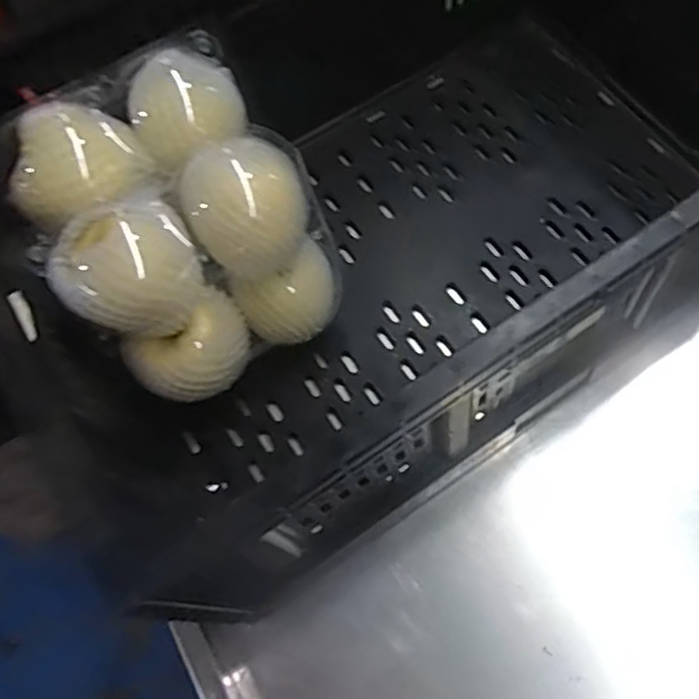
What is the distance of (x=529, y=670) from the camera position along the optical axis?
0.47 metres

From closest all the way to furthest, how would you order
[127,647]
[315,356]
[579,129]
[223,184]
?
[223,184] < [315,356] < [579,129] < [127,647]

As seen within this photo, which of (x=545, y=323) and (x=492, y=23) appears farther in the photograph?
(x=492, y=23)

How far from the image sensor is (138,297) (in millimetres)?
452

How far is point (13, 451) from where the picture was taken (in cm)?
110.3

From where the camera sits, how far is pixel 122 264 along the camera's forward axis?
0.45 metres

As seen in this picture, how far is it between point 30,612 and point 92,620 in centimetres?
11.7

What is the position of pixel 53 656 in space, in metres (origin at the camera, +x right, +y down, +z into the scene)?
(-0.569, 0.605, 1.357)

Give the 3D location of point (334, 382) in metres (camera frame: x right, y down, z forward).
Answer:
(-0.009, 0.029, 0.578)

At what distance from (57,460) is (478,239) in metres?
0.87

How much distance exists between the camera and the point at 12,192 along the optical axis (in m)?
0.49

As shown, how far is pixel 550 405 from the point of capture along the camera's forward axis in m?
0.53

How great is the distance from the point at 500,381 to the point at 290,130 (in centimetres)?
37.1

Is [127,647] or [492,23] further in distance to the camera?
[127,647]

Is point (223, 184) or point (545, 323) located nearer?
point (545, 323)

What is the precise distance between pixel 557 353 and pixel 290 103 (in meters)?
0.37

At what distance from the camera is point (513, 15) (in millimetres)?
699

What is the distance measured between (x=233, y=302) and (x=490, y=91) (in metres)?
0.37

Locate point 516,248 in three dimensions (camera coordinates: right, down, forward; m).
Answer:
(0.161, -0.095, 0.601)

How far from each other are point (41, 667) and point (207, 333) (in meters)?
1.17

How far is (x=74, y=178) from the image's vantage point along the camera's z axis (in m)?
0.48

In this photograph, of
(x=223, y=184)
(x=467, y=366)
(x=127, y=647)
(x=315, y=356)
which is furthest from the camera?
(x=127, y=647)

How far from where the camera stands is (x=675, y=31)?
0.59m
